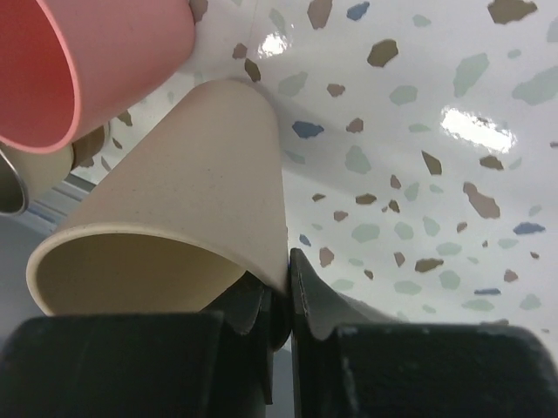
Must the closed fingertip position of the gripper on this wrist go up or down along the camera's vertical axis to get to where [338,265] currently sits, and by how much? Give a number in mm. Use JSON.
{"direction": "down", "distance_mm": 22}

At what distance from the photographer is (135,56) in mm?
145

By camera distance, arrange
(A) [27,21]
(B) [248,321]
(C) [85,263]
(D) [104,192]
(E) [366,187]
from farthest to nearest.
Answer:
1. (E) [366,187]
2. (A) [27,21]
3. (C) [85,263]
4. (D) [104,192]
5. (B) [248,321]

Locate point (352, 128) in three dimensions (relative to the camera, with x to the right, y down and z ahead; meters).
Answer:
(0.040, -0.052, 0.206)

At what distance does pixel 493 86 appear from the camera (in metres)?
0.17

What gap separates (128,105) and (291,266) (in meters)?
0.12

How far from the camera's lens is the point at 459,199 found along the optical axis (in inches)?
8.28

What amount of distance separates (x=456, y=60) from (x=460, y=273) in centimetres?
14.3

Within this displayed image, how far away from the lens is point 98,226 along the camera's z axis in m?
0.09

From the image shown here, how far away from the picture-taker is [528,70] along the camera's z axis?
0.16 meters

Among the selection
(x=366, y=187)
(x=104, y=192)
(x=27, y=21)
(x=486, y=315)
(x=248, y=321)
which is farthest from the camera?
(x=486, y=315)

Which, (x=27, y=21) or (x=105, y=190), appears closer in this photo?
(x=105, y=190)

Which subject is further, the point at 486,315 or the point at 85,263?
the point at 486,315

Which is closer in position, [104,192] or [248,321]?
[248,321]

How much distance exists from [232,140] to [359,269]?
16.5 centimetres

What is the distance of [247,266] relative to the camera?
97mm

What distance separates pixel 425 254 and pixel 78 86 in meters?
0.22

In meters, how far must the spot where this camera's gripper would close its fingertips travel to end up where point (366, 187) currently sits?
0.10

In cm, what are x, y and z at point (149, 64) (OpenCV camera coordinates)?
(-6.3, -7.0, 15.7)

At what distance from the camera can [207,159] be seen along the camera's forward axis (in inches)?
4.75

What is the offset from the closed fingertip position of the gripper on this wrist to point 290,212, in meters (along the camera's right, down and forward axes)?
(0.005, -0.020, 0.105)

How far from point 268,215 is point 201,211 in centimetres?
2.8

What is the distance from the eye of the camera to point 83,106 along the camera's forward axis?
12.5 cm

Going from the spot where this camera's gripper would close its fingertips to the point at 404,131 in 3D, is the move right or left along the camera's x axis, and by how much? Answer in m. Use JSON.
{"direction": "right", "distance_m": 0.070}

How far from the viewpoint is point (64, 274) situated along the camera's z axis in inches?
4.56

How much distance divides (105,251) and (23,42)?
10.9 centimetres

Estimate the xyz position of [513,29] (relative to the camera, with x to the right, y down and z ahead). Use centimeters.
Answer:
(10.5, -8.6, 15.7)
